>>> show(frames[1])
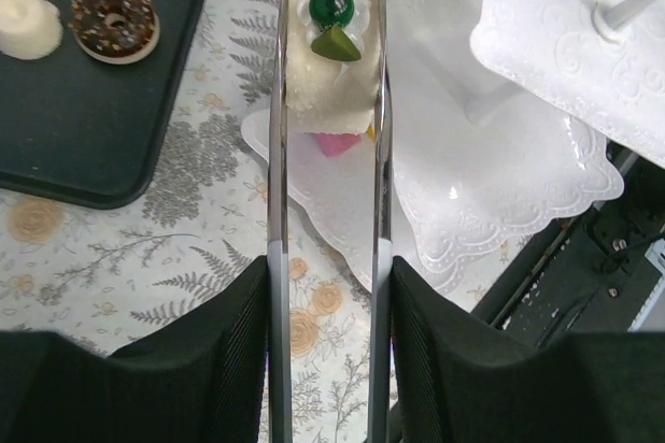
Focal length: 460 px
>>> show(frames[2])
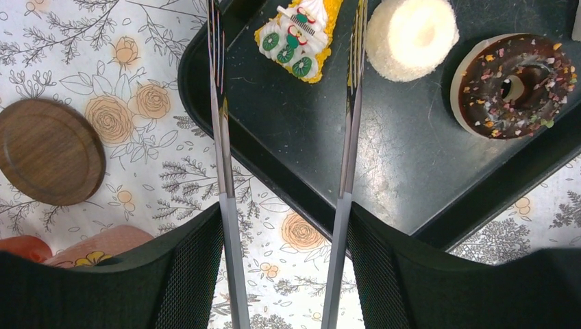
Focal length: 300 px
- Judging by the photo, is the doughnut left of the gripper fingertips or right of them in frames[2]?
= right
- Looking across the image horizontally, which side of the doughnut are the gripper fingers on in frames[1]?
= right
